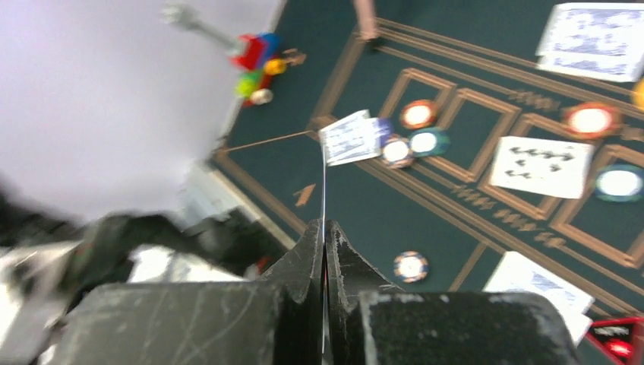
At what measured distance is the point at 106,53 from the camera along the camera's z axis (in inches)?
21.97

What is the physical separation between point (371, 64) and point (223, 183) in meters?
0.406

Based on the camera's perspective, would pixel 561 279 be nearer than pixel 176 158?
Yes

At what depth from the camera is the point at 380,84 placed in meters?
0.529

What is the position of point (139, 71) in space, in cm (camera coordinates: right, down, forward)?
(-35.1, -21.4, 60.7)

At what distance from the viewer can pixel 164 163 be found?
0.742 metres

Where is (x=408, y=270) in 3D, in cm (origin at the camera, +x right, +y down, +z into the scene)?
(11.1, 11.6, 45.8)

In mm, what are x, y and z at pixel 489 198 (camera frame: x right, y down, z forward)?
(208, 15, 423)

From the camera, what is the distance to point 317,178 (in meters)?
0.583

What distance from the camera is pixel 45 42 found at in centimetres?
50.0

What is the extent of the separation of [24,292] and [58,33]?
0.487m

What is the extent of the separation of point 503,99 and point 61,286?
50.6 cm

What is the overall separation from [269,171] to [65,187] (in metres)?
0.390

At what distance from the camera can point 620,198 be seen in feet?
1.113

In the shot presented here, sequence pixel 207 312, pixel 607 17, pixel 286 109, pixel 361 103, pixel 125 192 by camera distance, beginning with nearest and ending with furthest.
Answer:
pixel 207 312 → pixel 607 17 → pixel 361 103 → pixel 286 109 → pixel 125 192

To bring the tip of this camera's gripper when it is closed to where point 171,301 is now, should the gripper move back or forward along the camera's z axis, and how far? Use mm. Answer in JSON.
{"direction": "back", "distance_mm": 115}

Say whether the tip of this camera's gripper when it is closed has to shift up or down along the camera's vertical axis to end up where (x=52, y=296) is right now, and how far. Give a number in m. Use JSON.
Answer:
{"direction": "down", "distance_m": 0.045}

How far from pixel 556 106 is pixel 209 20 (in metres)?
0.609

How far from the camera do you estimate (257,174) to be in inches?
26.45

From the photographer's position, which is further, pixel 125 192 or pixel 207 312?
pixel 125 192

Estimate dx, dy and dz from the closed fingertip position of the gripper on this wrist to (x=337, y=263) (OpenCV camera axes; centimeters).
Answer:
(0.5, -0.4, -5.4)

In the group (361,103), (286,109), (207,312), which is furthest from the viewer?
(286,109)

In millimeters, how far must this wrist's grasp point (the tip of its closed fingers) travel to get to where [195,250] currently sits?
223

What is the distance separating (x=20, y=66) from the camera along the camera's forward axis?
0.495m

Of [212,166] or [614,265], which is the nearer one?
[614,265]

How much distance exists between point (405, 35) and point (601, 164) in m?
0.317

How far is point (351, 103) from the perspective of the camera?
558 millimetres
